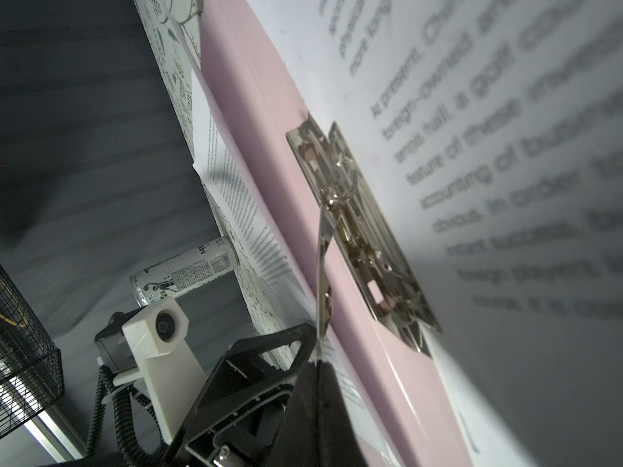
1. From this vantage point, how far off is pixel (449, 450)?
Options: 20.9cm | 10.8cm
10.8cm
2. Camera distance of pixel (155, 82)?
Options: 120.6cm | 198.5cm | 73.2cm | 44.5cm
44.5cm
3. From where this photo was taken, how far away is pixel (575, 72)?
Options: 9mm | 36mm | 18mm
36mm
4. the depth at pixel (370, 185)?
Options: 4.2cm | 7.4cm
7.4cm
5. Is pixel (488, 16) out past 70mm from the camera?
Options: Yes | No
No
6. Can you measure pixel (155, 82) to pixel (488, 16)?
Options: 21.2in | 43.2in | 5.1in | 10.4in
21.2in
